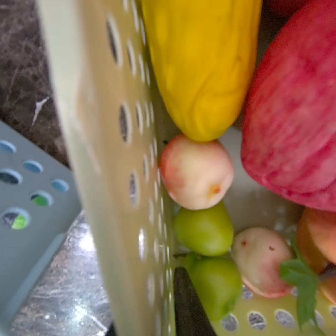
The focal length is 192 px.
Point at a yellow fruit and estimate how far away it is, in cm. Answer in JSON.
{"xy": [201, 65], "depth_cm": 6.2}
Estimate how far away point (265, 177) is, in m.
0.071
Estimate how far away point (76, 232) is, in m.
0.133
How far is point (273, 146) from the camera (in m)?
0.065
